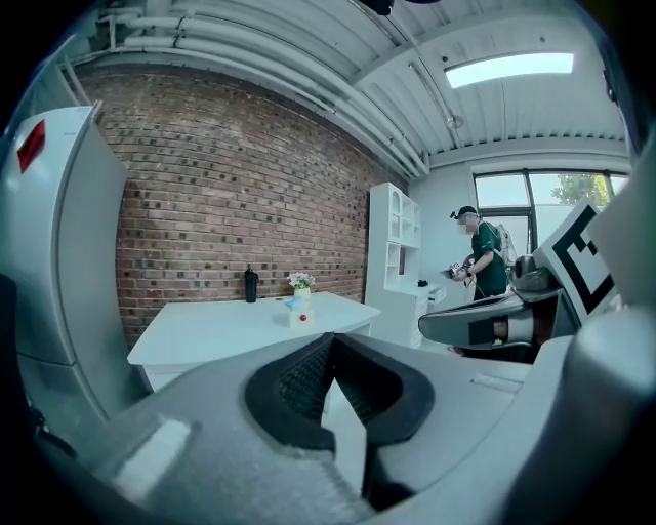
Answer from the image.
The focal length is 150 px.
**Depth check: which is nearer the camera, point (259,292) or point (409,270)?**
point (259,292)

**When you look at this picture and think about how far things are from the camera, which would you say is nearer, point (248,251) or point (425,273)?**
point (248,251)

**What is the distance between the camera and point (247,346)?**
roughly 18.4 inches

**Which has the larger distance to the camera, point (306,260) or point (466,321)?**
point (306,260)

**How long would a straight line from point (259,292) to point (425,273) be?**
roughly 92.2 inches

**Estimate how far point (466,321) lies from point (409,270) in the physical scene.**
roughly 93.2 inches

